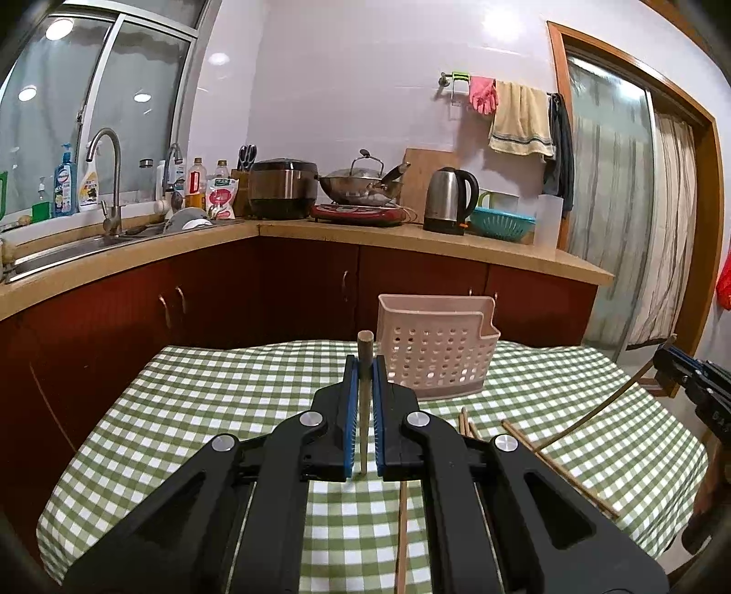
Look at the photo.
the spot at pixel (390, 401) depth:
8.9 cm.
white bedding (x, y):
Not visible.
